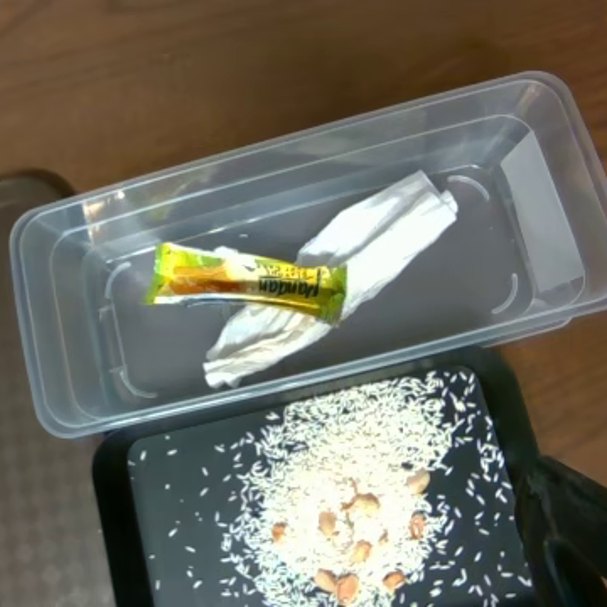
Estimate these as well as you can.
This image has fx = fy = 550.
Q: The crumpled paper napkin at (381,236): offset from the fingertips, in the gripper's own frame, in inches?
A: 3.6 inches right; 1.6 inches down; 10.7 inches forward
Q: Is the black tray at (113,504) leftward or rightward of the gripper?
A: left
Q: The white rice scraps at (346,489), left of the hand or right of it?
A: right
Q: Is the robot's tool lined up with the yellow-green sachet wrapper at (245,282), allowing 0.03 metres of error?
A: nope
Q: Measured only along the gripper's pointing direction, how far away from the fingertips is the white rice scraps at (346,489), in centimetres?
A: about 20.4 centimetres
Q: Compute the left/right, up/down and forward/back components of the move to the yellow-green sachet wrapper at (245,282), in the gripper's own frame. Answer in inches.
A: 0.1 inches right; 2.7 inches down; 10.4 inches forward
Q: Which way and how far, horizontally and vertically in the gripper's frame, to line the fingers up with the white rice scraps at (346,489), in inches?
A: 2.7 inches right; 7.5 inches down
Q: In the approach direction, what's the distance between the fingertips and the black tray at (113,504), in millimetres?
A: about 211 millimetres
